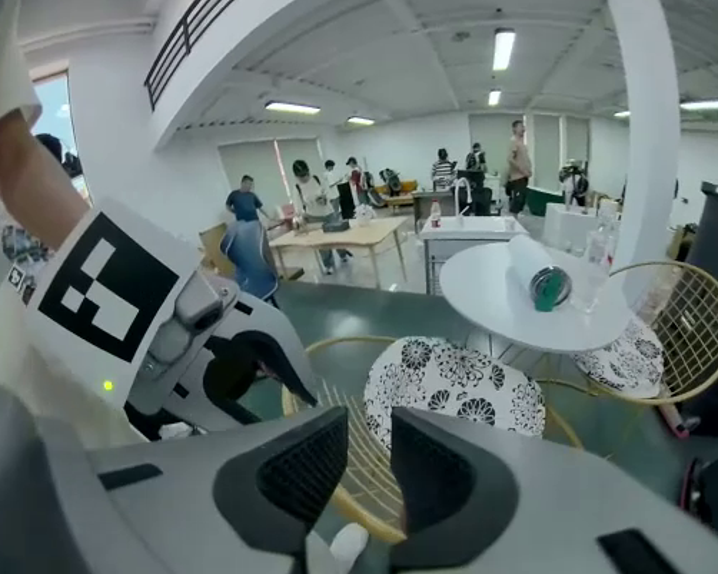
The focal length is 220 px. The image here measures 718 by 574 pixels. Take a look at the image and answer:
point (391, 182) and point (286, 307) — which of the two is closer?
point (286, 307)

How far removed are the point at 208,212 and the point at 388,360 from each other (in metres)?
4.545

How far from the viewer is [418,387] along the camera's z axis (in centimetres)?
48.4

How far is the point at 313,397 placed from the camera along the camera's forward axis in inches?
6.80

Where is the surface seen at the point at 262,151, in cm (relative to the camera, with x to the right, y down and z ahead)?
(-230.7, -325.7, 456.2)

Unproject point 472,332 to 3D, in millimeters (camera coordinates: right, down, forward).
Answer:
(715, 282, 1241)

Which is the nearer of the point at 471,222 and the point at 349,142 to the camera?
the point at 471,222

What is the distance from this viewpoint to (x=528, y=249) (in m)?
0.427

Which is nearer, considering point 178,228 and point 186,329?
point 186,329

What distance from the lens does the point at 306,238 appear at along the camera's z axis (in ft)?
7.151

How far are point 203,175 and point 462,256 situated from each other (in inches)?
188.72

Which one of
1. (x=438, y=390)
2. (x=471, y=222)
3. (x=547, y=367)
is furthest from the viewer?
(x=471, y=222)

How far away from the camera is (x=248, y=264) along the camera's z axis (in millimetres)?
1238

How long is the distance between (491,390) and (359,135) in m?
7.145

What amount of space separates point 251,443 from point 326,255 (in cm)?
317.4

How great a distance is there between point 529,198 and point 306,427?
5785 mm

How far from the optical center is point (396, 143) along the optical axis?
544.7 cm

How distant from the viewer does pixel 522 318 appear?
0.357 meters

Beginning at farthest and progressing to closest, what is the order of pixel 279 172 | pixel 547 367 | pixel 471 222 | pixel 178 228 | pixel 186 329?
pixel 279 172 → pixel 178 228 → pixel 471 222 → pixel 547 367 → pixel 186 329

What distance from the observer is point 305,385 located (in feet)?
0.554

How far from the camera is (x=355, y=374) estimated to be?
1.158 m

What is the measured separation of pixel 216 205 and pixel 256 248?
3671 millimetres

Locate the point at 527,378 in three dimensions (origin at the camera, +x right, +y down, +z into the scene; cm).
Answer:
(39.2, 20.9, 39.9)
